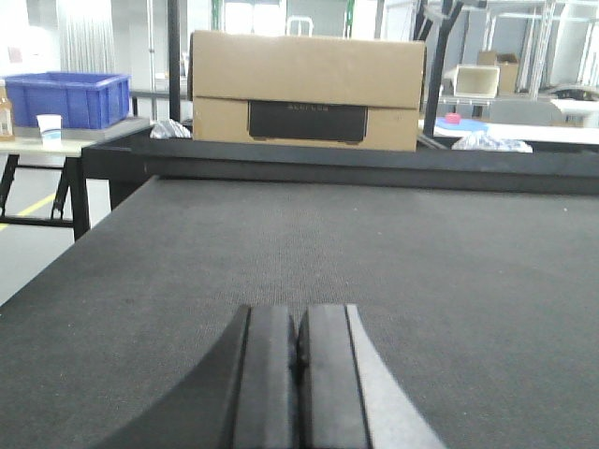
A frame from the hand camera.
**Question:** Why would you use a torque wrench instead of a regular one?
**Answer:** A torque wrench lets you tighten a fastener to a set torque, so you don't over- or under-tighten it.

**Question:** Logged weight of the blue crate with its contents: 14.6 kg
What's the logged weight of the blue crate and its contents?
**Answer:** It's logged at 14.6 kg.

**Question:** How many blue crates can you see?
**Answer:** There is one blue crate.

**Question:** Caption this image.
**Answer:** A dark, empty work surface with gripper fingers at the bottom edge and a large cardboard box beyond the far side.

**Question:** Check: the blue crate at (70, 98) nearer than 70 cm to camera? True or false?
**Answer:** false

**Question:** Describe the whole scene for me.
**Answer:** A closed gripper points out over a bare, dark tabletop in what looks like a workshop or lab. Past the raised far edge there's a large cardboard box with a black panel on its front, with a blue crate and a paper cup on a table to the left. More tables and assorted items sit in the background on the right.

